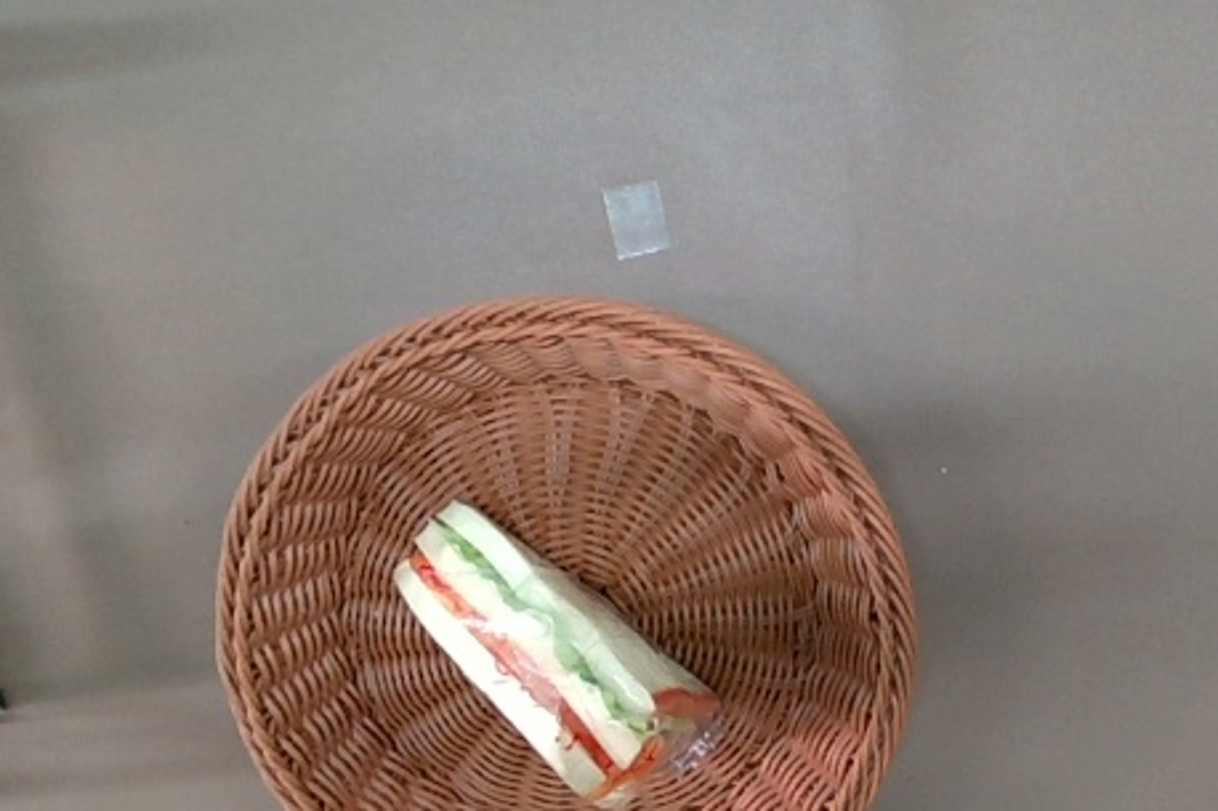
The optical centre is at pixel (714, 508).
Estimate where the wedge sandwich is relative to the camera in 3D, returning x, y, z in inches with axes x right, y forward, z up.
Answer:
(-2.4, 15.2, -2.1)
